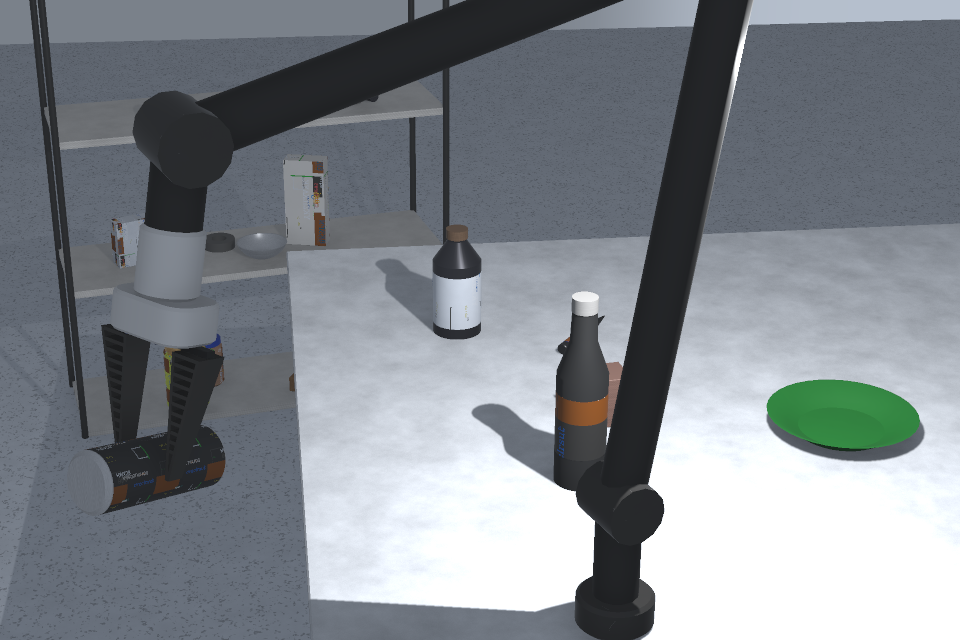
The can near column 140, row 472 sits 134 cm from the camera.
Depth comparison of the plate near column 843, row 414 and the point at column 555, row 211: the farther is the point at column 555, row 211.
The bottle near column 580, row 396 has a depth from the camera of 189 cm.
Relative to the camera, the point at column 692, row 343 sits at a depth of 231 cm.
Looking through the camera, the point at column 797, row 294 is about 247 cm away.
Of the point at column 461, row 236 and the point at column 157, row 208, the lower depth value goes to the point at column 157, row 208.
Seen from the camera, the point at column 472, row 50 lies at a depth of 137 cm.
